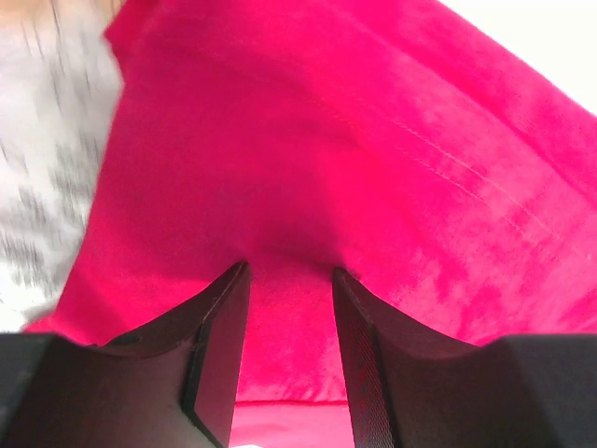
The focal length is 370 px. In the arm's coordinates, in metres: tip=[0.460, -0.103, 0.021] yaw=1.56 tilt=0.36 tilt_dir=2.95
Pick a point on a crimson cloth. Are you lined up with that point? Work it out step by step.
Crimson cloth: at (305, 137)
Spot straight below the gripper: (287, 271)
Error right in the image ≈ 0.006 m
Error up in the image ≈ 0.054 m
Image right, in the arm's axes = (cos(yaw), sin(yaw)) = (cos(1.56), sin(1.56)) = (0.011, 1.000)
Image up, in the arm's axes = (-sin(yaw), cos(yaw)) = (-1.000, 0.011)
Move = error right · image right + error up · image up = 0.006 · (0.011, 1.000) + 0.054 · (-1.000, 0.011) = (-0.054, 0.007) m
Target = tip + move = (0.460, -0.103) + (-0.054, 0.007) = (0.406, -0.096) m
Length of the move = √((-0.054)² + 0.007²) = 0.054 m
Lined up (within 0.02 m)? 0.054 ≥ 0.02, so no
